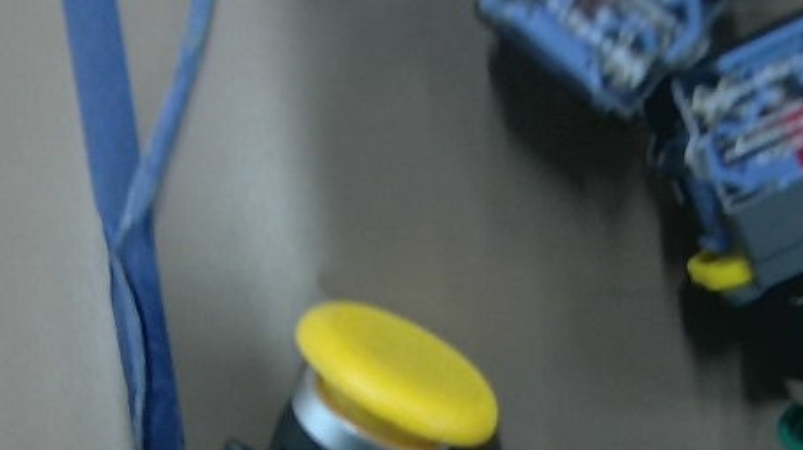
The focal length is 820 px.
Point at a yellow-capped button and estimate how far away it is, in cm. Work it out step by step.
Location: (389, 372)
Edge pixels: (296, 339), (497, 408)
Size in the image = sqrt((497 - 296)**2 + (408 - 339)**2) = 213 px
True size ~ 3.8 cm
Distance from the camera = focal length * true size / size in the image = 820 * 3.8 / 213 = 14.6 cm
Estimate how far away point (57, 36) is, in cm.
15.2
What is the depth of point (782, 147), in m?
0.132
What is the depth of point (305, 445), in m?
0.138
